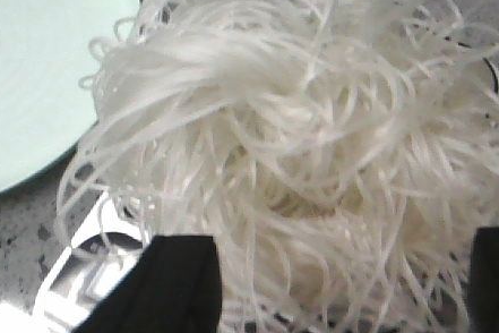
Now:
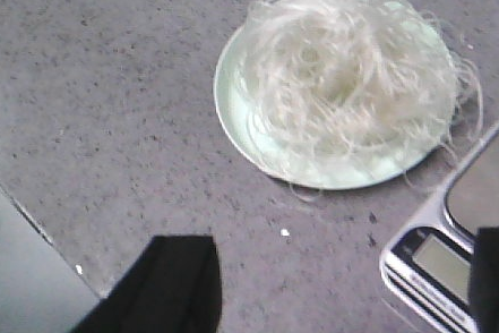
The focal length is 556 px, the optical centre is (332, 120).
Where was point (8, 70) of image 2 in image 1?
out of view
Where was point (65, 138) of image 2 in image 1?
out of view
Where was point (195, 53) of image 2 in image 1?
out of view
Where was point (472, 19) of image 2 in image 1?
out of view
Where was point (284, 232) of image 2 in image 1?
out of view
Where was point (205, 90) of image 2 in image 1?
out of view
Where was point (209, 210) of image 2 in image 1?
out of view
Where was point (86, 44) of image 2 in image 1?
out of view
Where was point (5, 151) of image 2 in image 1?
out of view
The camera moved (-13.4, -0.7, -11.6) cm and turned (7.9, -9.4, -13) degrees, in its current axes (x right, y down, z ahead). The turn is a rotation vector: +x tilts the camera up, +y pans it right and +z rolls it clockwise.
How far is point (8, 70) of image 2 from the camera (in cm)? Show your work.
Match in image 1: out of view, so can't triangulate
Depth ≈ 45.0 cm
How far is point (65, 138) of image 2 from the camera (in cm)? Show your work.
Match in image 1: out of view, so can't triangulate
Depth ≈ 42.0 cm
